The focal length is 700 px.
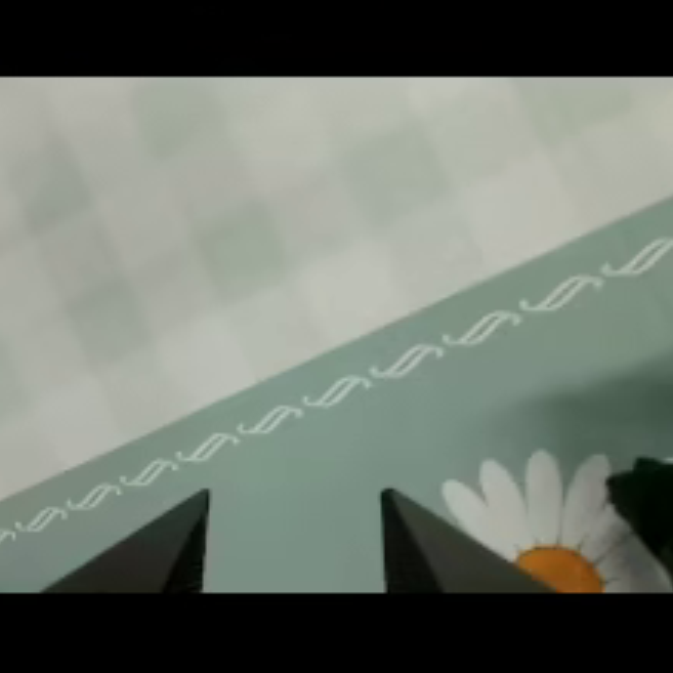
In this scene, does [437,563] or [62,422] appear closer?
[437,563]

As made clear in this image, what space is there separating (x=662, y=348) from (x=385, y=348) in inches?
4.56

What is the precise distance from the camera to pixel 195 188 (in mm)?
357

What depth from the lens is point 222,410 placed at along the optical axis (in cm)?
34.9

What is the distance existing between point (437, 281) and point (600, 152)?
8.6 centimetres

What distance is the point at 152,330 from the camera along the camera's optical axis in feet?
1.180

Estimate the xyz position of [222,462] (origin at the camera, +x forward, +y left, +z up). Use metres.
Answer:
(0.348, 0.057, -0.063)

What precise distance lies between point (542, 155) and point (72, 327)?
24.8cm

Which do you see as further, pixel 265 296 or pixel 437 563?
pixel 265 296

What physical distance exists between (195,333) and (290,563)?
124 mm

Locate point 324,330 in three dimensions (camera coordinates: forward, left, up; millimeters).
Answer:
(339, 6, 3)

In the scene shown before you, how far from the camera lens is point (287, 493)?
0.340 meters

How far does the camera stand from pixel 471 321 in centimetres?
32.3

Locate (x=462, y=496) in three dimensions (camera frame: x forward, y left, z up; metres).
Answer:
(0.321, -0.057, -0.073)

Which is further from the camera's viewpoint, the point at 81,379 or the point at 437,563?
the point at 81,379

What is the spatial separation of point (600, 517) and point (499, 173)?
156mm

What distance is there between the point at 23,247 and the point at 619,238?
29.8 centimetres

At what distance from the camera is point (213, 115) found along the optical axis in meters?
0.356

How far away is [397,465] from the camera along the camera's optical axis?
328 millimetres

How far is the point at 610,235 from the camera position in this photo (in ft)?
1.018

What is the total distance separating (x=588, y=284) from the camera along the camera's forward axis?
0.312 m
